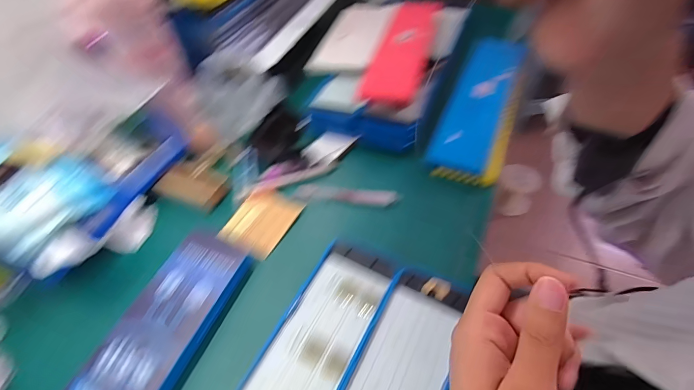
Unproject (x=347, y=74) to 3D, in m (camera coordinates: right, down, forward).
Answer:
(0.001, -0.206, 0.609)

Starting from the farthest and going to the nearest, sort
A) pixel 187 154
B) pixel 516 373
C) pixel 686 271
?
pixel 187 154 > pixel 686 271 > pixel 516 373

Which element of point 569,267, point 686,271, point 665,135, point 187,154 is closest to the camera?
point 665,135

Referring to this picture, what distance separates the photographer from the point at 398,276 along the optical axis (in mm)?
401

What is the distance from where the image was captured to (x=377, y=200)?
47.4 cm

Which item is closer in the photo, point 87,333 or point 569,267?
point 87,333

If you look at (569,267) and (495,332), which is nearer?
(495,332)

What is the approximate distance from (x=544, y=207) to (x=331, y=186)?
3.843 ft

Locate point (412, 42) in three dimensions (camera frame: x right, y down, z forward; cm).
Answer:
(11.4, -26.4, 61.8)

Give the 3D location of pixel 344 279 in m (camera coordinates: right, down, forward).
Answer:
(-0.003, 0.096, 0.405)

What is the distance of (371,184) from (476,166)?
32.3 cm

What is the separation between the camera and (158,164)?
51.3 cm

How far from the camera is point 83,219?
41.2cm

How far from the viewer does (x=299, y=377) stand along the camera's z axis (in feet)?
1.110

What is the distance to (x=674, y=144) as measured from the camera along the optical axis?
27.2cm

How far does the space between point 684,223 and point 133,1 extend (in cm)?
64.2

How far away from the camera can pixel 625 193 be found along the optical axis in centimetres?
29.9

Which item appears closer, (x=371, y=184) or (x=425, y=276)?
(x=425, y=276)

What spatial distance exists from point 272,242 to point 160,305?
140 mm

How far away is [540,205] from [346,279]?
1.216 m

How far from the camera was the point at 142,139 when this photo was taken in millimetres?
510

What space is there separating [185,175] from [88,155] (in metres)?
0.114

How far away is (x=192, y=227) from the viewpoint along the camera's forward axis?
508 millimetres
